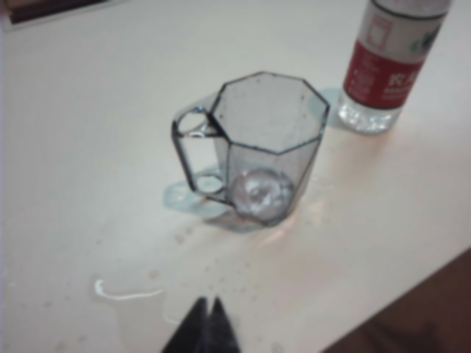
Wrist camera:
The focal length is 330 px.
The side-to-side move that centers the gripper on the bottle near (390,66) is 136 mm right.
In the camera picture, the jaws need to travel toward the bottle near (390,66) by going up.
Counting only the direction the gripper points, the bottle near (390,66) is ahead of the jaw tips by 238 mm.
